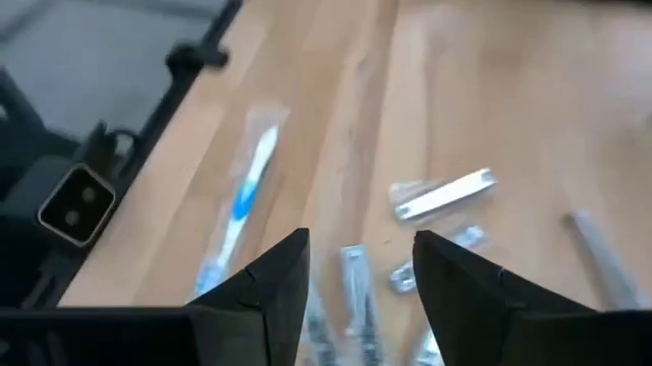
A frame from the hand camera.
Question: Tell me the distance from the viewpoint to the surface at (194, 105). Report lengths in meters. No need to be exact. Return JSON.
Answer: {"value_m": 0.30}

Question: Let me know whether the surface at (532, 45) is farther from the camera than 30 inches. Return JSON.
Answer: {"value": false}

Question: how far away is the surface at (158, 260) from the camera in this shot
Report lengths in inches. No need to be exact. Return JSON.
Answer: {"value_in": 9}

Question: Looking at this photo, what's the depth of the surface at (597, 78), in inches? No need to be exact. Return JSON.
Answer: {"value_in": 13}

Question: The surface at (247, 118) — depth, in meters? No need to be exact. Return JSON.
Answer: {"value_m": 0.29}

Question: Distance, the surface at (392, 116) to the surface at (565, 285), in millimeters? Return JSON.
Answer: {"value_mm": 185}

